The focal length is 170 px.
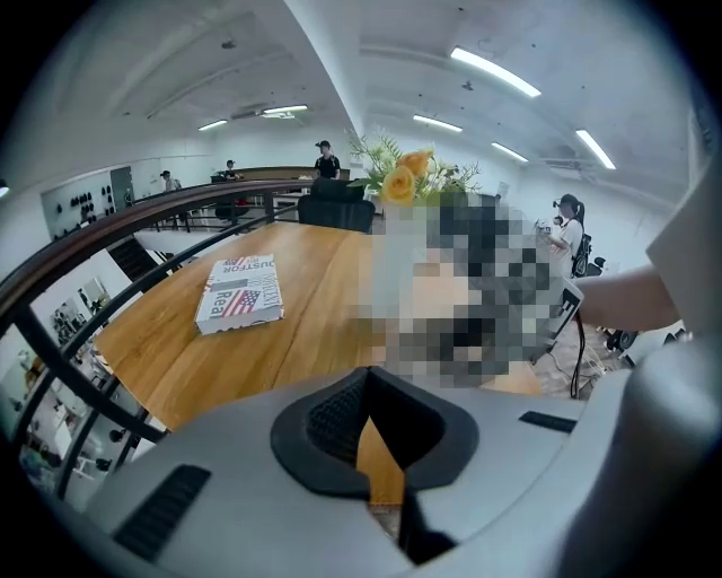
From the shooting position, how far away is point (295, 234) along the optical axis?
2.596ft

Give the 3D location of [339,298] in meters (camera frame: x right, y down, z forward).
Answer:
(-0.056, 0.031, 0.410)

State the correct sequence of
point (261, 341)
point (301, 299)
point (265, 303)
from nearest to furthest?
1. point (261, 341)
2. point (265, 303)
3. point (301, 299)

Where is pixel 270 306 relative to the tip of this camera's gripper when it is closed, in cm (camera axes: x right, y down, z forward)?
(-18.2, -1.4, 18.9)

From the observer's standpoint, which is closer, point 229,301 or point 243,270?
point 229,301

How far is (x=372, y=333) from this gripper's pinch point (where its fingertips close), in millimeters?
224

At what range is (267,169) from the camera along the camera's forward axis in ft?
15.846

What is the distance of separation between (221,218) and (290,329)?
3522mm

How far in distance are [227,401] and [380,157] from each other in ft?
1.310

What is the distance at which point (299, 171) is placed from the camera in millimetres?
4954

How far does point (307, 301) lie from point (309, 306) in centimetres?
1.7

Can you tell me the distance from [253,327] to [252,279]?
0.423 feet

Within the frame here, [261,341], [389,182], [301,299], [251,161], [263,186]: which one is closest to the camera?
[389,182]

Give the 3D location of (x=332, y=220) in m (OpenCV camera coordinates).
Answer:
(-0.207, -0.453, 1.133)

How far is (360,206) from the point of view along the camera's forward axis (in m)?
1.124

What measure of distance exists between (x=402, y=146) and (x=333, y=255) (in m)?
5.408

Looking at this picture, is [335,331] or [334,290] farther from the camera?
[334,290]

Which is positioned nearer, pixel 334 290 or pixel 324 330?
pixel 324 330

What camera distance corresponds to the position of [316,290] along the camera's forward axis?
421mm

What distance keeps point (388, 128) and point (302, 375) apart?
5921mm

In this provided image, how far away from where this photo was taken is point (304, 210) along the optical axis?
3.546ft

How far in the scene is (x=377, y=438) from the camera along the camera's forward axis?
0.567 ft

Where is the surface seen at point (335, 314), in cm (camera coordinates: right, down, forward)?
(-5.7, 6.2, 36.0)

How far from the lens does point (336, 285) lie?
1.496ft

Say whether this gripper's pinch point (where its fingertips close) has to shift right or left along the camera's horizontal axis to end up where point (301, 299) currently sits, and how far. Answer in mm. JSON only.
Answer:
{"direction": "left", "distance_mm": 148}

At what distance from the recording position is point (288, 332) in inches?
11.74

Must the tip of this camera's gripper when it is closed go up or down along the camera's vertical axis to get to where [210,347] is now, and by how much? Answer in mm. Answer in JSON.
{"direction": "down", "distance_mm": 55}
